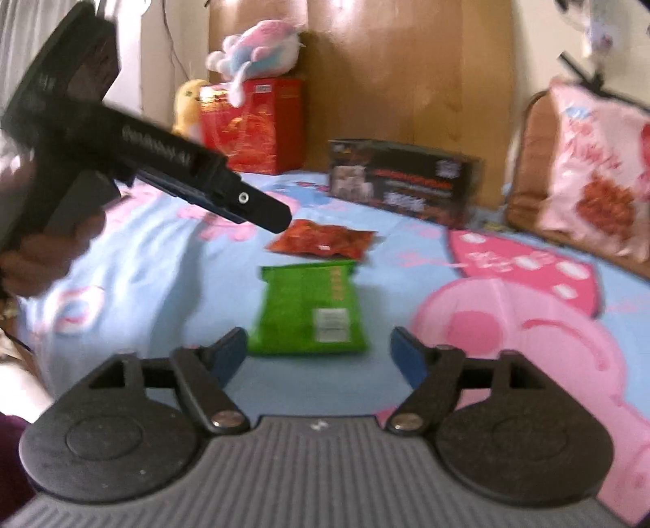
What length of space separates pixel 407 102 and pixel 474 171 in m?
0.236

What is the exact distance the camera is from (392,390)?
0.470 feet

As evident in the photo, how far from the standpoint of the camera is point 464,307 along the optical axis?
199 mm

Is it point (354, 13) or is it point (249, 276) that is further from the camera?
point (354, 13)

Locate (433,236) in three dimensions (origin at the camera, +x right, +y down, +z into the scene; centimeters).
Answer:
(12.5, -2.5, 31.0)

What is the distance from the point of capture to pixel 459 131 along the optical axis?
0.452 metres

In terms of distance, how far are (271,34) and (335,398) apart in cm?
58.5

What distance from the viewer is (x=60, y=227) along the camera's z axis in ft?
0.403

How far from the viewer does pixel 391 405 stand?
0.135m

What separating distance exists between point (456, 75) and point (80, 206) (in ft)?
1.747

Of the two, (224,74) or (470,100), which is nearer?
(470,100)

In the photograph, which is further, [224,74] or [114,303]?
[224,74]

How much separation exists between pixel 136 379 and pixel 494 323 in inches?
8.16

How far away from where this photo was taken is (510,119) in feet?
1.277

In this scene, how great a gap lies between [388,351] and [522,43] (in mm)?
531

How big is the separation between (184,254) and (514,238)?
37.4 cm

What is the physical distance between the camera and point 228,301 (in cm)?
20.7

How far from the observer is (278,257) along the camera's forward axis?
0.264 metres

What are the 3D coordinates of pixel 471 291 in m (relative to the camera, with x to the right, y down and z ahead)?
(0.121, 0.024, 0.216)

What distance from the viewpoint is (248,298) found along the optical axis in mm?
211

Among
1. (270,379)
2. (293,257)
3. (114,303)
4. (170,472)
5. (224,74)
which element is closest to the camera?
(170,472)

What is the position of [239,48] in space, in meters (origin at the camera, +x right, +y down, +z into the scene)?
(-0.146, -0.400, 0.455)

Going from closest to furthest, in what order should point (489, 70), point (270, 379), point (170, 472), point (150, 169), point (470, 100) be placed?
point (170, 472) < point (150, 169) < point (270, 379) < point (489, 70) < point (470, 100)
